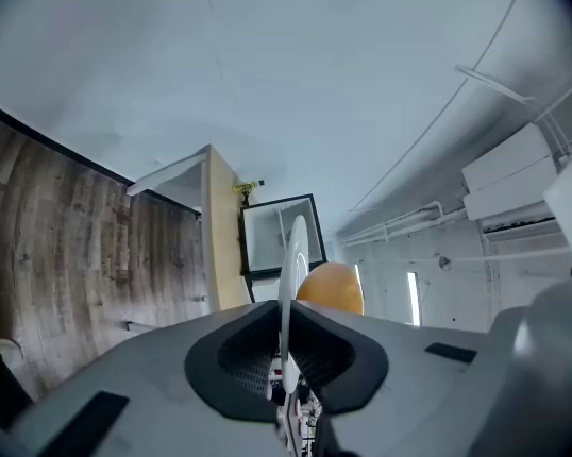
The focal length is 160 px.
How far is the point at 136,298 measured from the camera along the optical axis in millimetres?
748

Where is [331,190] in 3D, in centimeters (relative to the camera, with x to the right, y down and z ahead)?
(48.4, -40.0, 165.7)

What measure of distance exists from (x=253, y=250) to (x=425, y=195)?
2.954 metres

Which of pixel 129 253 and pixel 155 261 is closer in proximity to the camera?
pixel 129 253

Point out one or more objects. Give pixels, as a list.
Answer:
- plate (298, 243)

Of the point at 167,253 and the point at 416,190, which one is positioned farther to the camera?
the point at 416,190

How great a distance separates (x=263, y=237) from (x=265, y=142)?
0.603 m

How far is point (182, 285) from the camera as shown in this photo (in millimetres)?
1208

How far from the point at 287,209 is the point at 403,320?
438.9cm

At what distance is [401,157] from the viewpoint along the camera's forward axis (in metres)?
1.137

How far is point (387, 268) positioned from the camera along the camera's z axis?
12.839 ft

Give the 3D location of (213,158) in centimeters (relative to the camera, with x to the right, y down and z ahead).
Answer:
(-36.5, -35.2, 72.0)

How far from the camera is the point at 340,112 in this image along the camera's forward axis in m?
0.647

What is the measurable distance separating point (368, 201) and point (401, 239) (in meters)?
1.840

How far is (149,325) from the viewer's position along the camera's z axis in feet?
2.456

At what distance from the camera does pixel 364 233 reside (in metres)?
3.546

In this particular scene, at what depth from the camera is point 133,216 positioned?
832 millimetres

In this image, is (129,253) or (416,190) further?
(416,190)
